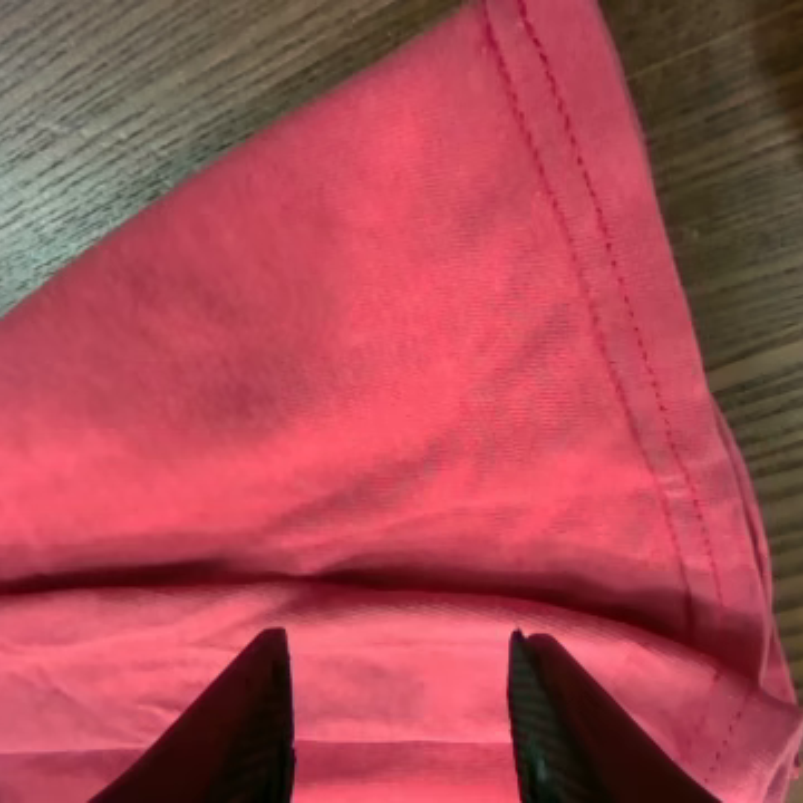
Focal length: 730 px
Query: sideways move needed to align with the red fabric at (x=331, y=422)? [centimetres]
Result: left by 1.8 cm
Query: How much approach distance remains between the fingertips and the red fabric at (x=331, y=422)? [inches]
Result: 2.5 in
